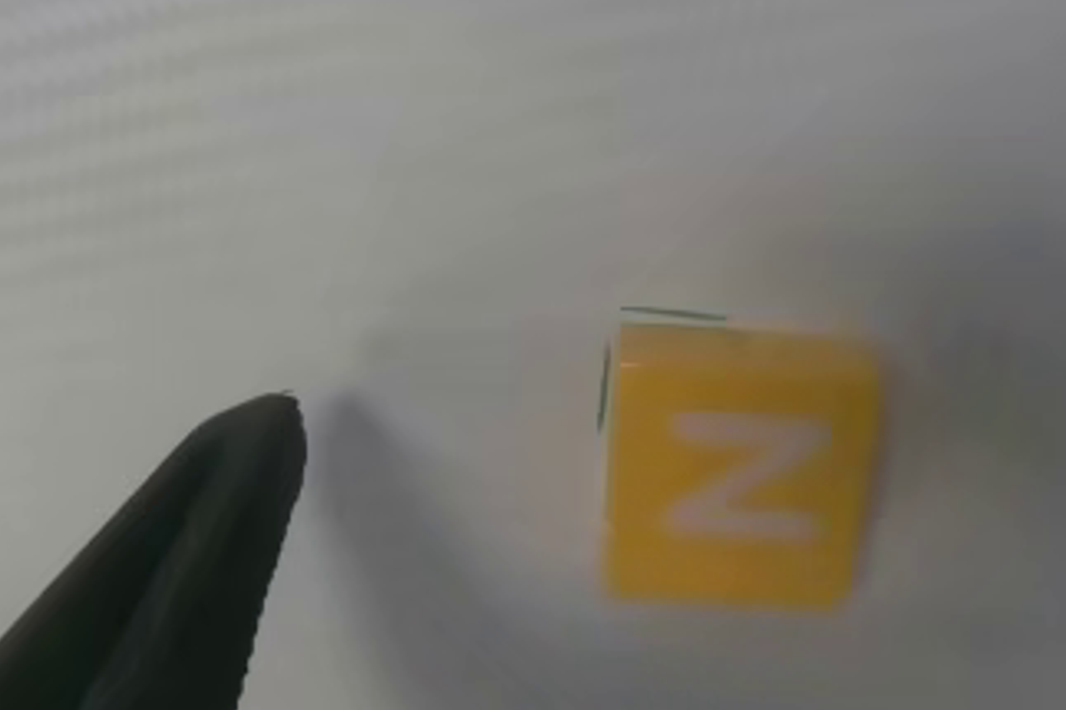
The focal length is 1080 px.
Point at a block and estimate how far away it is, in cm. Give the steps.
Position in the image: (740, 407)
Endpoints: (727, 602), (748, 332)
Size in the image = sqrt((748 - 727)^2 + (602 - 332)^2) = 271 px
Real size ≈ 3.1 cm
Distance from the camera = focal length * real size / size in the image = 1080 * 3.1 / 271 = 12.4 cm
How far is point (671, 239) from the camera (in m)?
0.124
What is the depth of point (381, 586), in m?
0.144
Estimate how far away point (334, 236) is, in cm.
12.5
